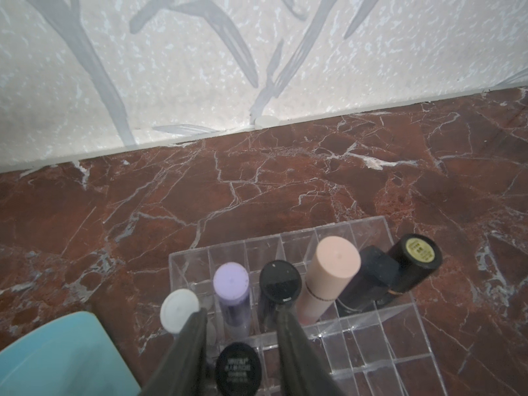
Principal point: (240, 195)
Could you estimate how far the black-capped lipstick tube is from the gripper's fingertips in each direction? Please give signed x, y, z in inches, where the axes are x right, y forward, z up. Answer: [-0.1, 0.0, -0.7]
